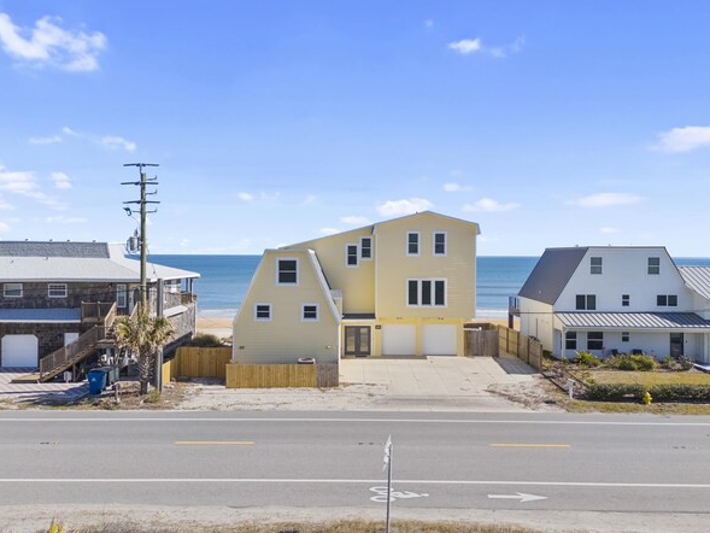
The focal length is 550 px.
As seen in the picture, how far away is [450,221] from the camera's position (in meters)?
35.4

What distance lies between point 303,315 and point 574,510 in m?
19.6

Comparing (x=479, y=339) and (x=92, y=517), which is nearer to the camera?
(x=92, y=517)

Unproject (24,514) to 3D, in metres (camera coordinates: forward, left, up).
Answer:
(12.85, 7.63, -5.72)

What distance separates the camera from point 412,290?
35.7 m

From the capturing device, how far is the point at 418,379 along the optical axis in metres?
29.7

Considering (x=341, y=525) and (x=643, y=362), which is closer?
(x=341, y=525)

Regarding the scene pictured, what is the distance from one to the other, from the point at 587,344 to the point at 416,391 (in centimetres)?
1561

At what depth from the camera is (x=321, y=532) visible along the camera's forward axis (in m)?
11.7

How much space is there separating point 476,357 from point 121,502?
1062 inches

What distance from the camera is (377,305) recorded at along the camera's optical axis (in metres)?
35.8

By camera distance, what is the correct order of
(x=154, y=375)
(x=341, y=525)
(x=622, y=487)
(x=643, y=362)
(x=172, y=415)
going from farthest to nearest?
1. (x=643, y=362)
2. (x=154, y=375)
3. (x=172, y=415)
4. (x=622, y=487)
5. (x=341, y=525)

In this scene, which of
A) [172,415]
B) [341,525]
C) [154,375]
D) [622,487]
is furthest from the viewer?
[154,375]

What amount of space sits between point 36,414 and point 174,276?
15629mm

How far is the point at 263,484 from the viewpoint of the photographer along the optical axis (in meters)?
14.9

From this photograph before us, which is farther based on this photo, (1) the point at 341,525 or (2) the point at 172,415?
(2) the point at 172,415

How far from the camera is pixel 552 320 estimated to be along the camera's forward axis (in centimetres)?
3740

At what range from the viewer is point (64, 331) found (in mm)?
31321

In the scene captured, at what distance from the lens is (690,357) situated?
118ft

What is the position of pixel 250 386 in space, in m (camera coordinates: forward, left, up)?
(27.57, 5.20, -5.95)

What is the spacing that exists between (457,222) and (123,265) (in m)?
20.9

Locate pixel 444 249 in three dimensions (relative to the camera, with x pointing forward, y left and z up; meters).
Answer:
(35.55, -5.71, 1.12)

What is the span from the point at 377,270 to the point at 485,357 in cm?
924
